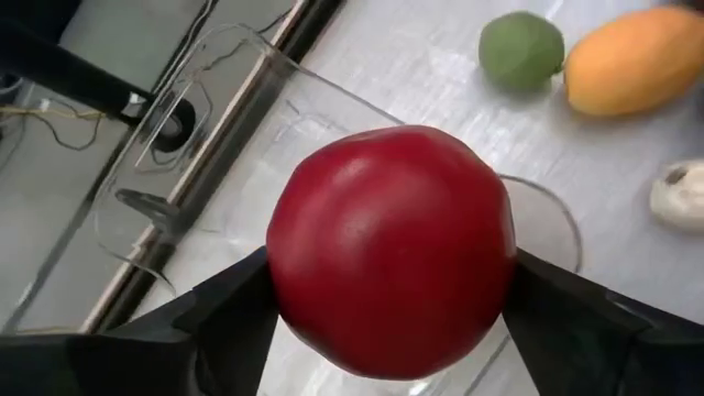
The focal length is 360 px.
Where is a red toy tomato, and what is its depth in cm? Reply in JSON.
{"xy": [392, 248], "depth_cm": 7.5}
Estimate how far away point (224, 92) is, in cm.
34.4
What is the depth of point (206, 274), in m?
0.326
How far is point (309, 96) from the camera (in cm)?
32.4
